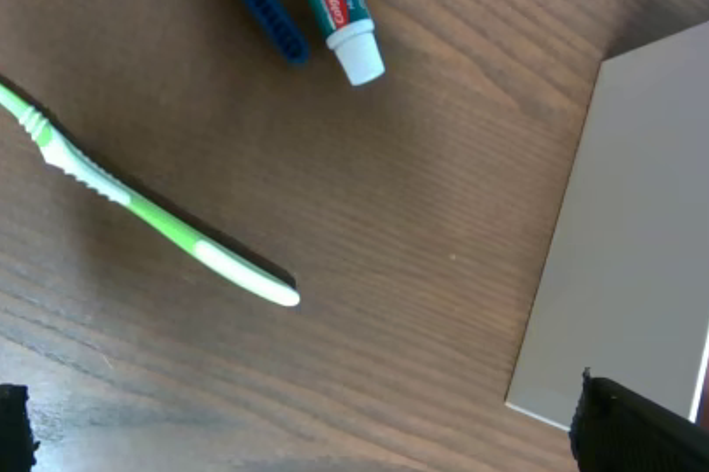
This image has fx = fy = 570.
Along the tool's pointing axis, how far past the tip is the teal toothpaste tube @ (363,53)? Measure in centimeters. 18
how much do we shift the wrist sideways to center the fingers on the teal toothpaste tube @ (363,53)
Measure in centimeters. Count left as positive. -3
